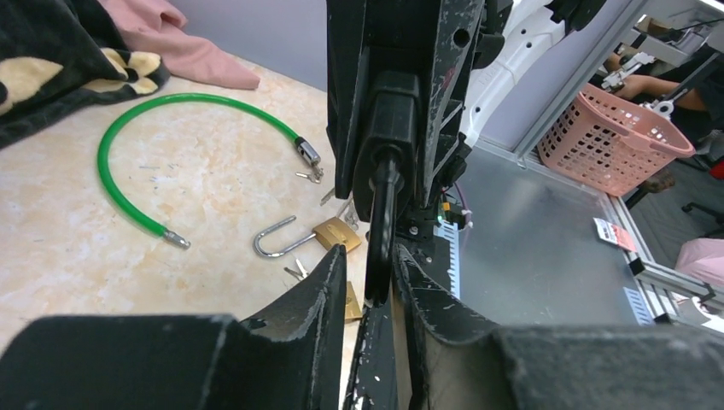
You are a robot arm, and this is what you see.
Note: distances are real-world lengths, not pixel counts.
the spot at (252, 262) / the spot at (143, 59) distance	40.0 centimeters
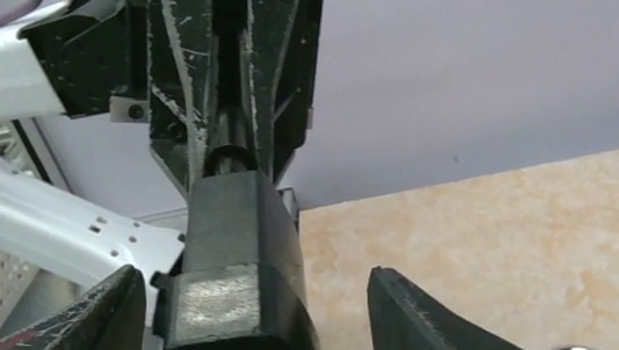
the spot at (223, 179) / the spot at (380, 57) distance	57.8 centimeters
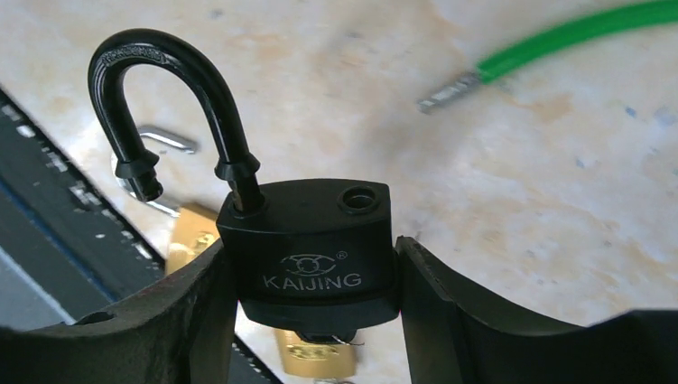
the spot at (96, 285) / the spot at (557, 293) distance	35.0 centimeters
